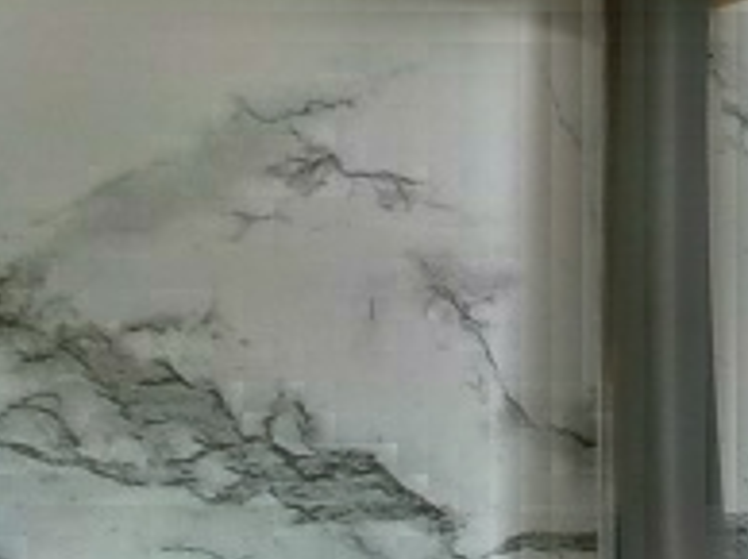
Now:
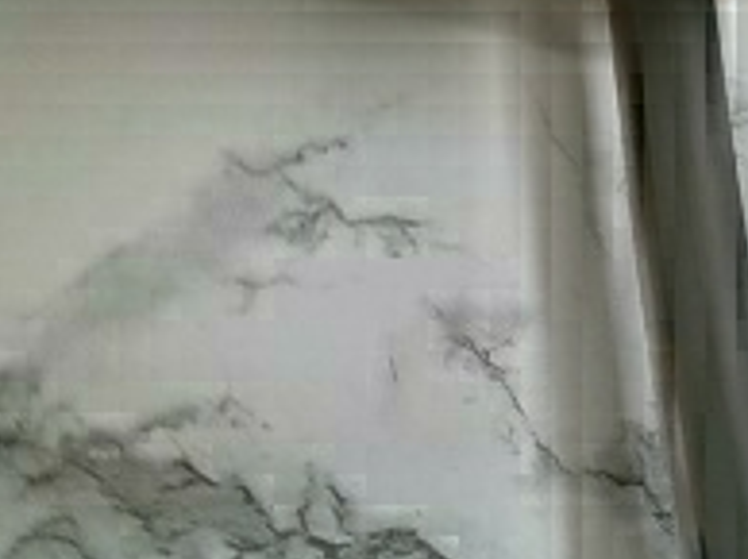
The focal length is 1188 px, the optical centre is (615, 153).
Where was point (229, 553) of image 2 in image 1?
[195, 446]
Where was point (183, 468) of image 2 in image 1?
[163, 367]
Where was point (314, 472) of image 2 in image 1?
[284, 388]
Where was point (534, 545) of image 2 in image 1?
[489, 487]
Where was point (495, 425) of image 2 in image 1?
[465, 373]
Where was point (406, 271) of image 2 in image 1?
[397, 224]
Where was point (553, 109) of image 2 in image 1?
[563, 91]
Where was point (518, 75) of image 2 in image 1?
[532, 56]
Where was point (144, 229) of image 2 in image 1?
[154, 157]
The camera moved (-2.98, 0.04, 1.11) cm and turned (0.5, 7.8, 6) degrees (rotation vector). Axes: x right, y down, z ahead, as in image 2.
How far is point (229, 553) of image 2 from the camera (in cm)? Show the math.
In image 1: (195, 446)
Lens distortion: small
With the camera's turn undone = (195, 446) rotated by (-0.5, -7.8, -6) degrees = (38, 528)
Shift in x = 38 - 229 = -191 px
Pixels from centre = 38 - 615 = -577 px
Depth = (focal length * move right - pixels from centre * move ahead) / shift = (1188 * (-2.98) - (-577) * 1.11) / (-191) = (-3540.24 - (-640.47)) / (-191) = -2899.77 / (-191) = 15.2 cm
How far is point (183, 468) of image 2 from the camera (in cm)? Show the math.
In image 1: (163, 367)
Lens distortion: small
With the camera's turn undone = (163, 367) rotated by (-0.5, -7.8, -6) degrees = (-6, 450)
Shift in x = -6 - 183 = -189 px
Pixels from centre = -6 - 615 = -621 px
Depth = (focal length * move right - pixels from centre * move ahead) / shift = (1188 * (-2.98) - (-621) * 1.11) / (-189) = (-3540.24 - (-689.31)) / (-189) = -2850.93 / (-189) = 15.1 cm
